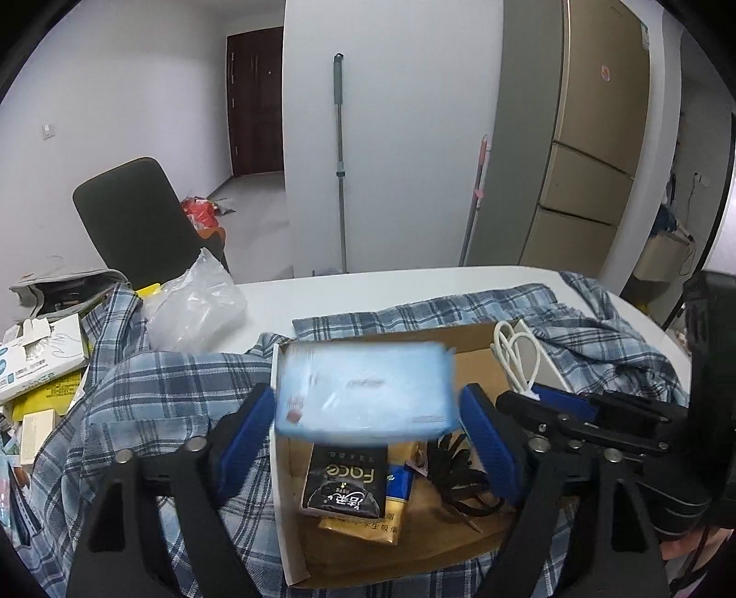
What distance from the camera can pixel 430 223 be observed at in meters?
1.35

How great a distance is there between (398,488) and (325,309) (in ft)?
0.72

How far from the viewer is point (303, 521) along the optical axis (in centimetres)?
15.2

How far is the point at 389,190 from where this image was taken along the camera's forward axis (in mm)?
1225

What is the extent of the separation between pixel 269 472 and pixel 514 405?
178 millimetres

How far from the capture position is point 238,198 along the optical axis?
8.986 ft

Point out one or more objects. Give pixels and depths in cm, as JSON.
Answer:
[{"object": "white bench", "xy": [368, 288], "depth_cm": 36.8}, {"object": "cardboard box", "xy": [479, 364], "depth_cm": 26.9}, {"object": "pale blue soft pack", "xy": [364, 389], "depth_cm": 10.9}, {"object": "plaid cloth", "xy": [152, 405], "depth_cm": 15.6}]

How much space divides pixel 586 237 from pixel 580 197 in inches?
7.88

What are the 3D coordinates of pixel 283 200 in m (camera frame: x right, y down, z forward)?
(-0.870, -1.126, 2.662)

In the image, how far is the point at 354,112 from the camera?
97.5 centimetres

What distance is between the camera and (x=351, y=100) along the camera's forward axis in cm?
93.7

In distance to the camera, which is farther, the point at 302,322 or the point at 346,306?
the point at 346,306

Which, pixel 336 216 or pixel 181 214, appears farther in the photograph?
pixel 336 216

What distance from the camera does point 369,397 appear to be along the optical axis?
0.11m

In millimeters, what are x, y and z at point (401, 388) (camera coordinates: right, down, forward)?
(13, 31, 110)

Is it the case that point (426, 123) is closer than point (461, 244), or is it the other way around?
point (426, 123)

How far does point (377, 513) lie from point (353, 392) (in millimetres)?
88

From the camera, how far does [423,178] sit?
119.7 centimetres
